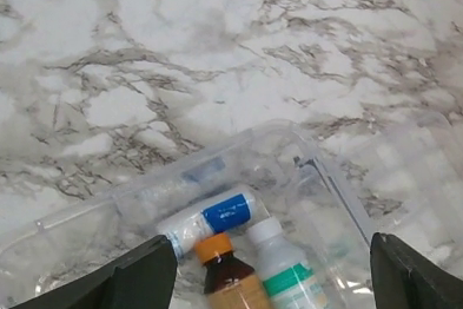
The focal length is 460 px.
Question: In 'from the camera, the orange cap at x=217, y=244 is on the ___ of the white bottle at x=291, y=283', which option is correct, right or left?
Answer: left

Question: When the orange cap at x=217, y=244 is spotted before the white bottle at x=291, y=283 during a straight side-to-side glance across the photo, toward which side, left or right, is the glance moving?
Answer: right

